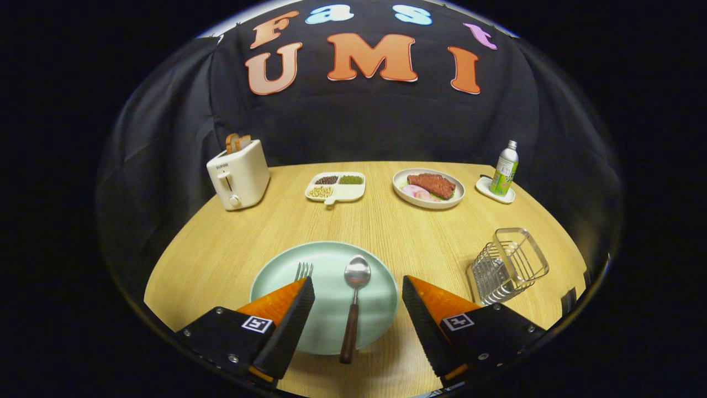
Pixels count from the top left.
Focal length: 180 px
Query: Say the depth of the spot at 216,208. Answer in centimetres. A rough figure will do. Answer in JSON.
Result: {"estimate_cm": 43}
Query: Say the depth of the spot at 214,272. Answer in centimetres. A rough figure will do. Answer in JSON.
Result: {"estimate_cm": 24}
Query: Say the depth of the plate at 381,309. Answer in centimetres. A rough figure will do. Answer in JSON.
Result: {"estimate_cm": 20}
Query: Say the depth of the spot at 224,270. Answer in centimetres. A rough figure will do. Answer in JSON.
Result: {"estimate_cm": 25}
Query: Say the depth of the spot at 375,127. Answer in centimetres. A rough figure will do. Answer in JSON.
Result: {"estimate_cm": 68}
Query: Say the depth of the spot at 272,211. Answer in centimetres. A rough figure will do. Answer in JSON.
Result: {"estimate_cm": 42}
